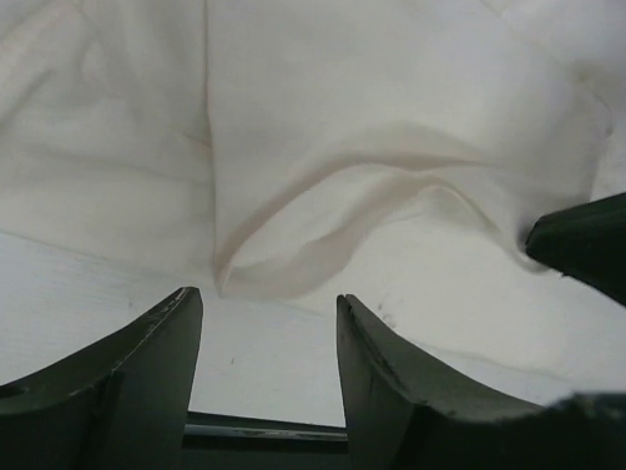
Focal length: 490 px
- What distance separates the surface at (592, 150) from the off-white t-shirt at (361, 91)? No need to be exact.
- 16cm
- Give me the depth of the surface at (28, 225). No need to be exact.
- 19cm
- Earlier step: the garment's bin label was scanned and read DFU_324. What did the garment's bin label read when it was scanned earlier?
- DFU_324
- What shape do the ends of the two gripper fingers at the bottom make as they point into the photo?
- Tapered, pointed tips
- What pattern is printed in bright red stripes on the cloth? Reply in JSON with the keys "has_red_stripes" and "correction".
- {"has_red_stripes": false, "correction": "The cloth has no red stripes; it looks plain."}
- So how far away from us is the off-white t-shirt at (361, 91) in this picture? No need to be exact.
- 22cm
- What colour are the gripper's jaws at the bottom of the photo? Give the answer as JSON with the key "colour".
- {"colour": "black"}
